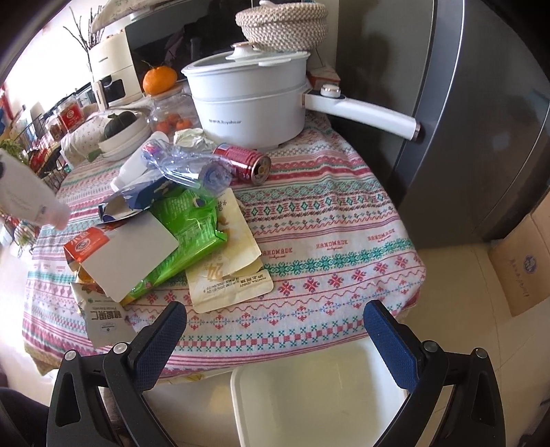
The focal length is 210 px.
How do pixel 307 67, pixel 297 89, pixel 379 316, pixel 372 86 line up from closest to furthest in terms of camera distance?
pixel 379 316 < pixel 297 89 < pixel 372 86 < pixel 307 67

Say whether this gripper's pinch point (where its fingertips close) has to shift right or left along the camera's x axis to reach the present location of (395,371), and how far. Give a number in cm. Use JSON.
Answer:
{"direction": "right", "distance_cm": 5.1}

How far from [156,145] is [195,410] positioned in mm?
552

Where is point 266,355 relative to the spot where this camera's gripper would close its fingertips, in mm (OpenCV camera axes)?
(-11, 79, 65)

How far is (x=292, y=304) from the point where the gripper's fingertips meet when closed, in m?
0.098

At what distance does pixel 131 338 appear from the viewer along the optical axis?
0.192 meters

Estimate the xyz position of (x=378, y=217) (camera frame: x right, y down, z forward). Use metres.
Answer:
(0.144, -0.035, 0.275)

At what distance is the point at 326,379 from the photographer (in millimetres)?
260

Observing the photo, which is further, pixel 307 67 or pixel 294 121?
pixel 307 67

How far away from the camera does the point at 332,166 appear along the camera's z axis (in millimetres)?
335

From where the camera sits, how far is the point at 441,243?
539 mm

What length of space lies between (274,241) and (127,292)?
0.185 meters

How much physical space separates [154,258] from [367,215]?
0.927 feet

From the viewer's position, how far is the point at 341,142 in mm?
386

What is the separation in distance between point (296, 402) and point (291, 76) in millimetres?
493

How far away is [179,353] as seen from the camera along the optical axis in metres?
0.194

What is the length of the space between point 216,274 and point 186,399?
0.379 meters

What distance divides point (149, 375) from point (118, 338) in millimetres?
180

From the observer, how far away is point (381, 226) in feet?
0.876

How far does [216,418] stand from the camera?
34.2cm

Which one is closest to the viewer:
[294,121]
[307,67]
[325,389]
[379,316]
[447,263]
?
[379,316]

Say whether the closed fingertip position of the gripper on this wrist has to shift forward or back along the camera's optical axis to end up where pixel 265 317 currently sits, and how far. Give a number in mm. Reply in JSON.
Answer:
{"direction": "forward", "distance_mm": 86}

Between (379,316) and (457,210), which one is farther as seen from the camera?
(457,210)

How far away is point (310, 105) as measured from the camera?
0.309 meters

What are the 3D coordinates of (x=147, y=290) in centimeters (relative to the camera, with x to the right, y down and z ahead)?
(-16.1, 6.1, 22.3)

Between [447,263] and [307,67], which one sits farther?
[447,263]

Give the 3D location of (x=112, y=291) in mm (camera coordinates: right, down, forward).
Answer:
(-169, 51, 165)
